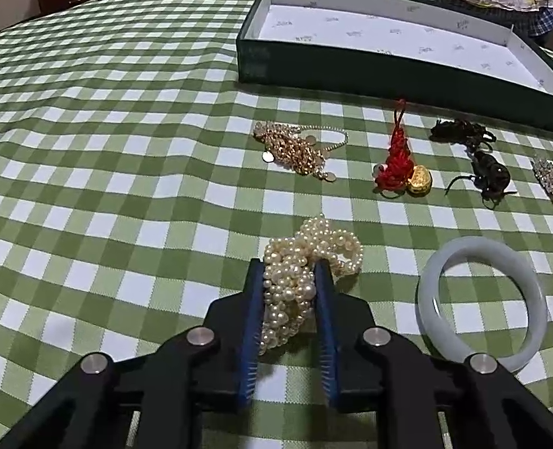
Q: Depth ordering question: the spot at (514, 160) in front of the spot at (144, 186) relative to the camera?
1: No
2: Yes
A: 1
Q: depth of the spot at (148, 164)
1: 18.2 centimetres
2: 12.4 centimetres
3: 8.5 centimetres
4: 5.8 centimetres
A: 1
Q: Is the spot at (495, 176) further away from the camera than the spot at (67, 92)?
1: No
2: Yes
A: 1
